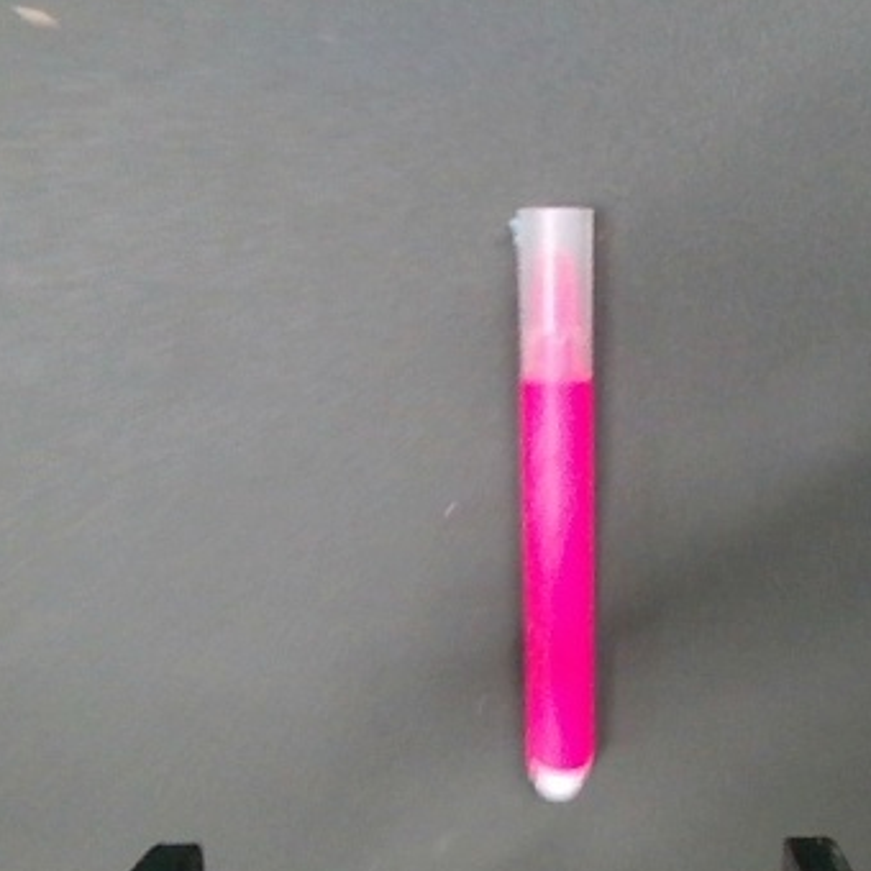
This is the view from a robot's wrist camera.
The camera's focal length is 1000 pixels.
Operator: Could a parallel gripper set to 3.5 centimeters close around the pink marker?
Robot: Yep.
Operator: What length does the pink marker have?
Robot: 13.5 centimeters.
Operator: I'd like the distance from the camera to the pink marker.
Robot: 22.3 centimeters.
